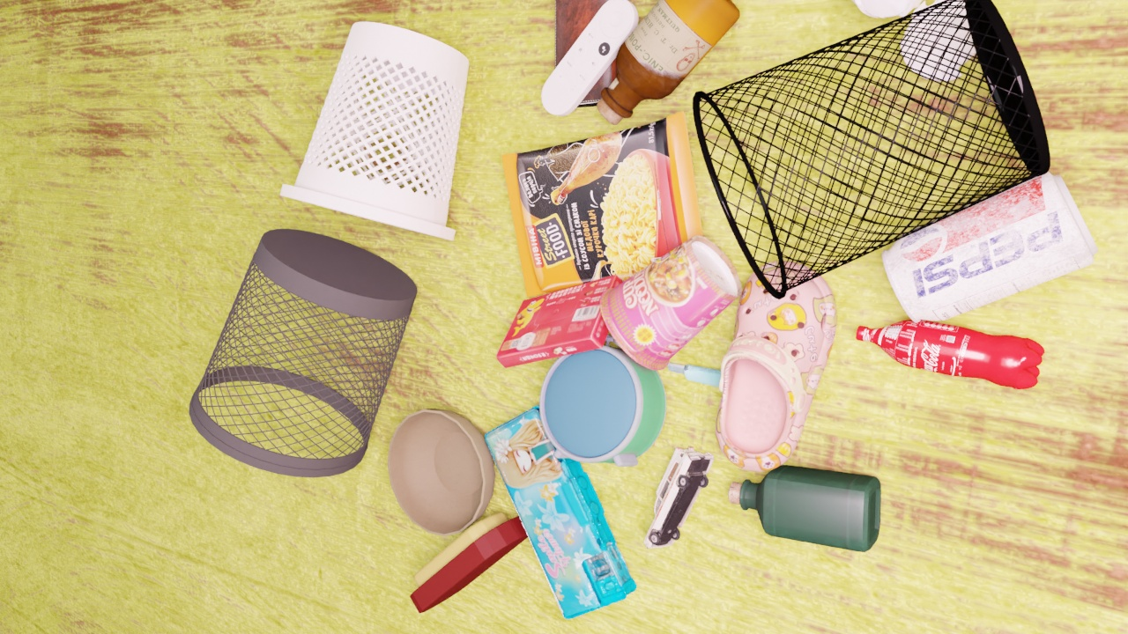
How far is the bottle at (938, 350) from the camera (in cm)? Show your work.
Edges: (856, 330), (1038, 367)
Real size ≈ 15.5 cm
Size in the image = √((1038 − 856)² + (367 − 330)²) = 186 px
Focal length ≈ 810 px
Distance from the camera = focal length × real size ÷ size in the image = 810 × 15.5 ÷ 186 = 67.5 cm
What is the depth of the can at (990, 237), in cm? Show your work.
Edges: (897, 296), (1080, 212)
Real size ≈ 15.8 cm
Size in the image = √((1080 − 897)² + (296 − 212)²) = 201 px
Distance from the camera = focal length × real size ÷ size in the image = 810 × 15.8 ÷ 201 = 63.7 cm
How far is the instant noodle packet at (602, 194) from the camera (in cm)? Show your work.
Edges: (513, 224), (695, 186)
Real size ≈ 19.4 cm
Size in the image = √((695 − 513)² + (224 − 186)²) = 186 px
Distance from the camera = focal length × real size ÷ size in the image = 810 × 19.4 ÷ 186 = 84.5 cm
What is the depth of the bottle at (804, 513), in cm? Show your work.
Edges: (728, 496), (880, 515)
Real size ≈ 14.0 cm
Size in the image = √((880 − 728)² + (515 − 496)²) = 153 px
Distance from the camera = focal length × real size ÷ size in the image = 810 × 14.0 ÷ 153 = 74.1 cm
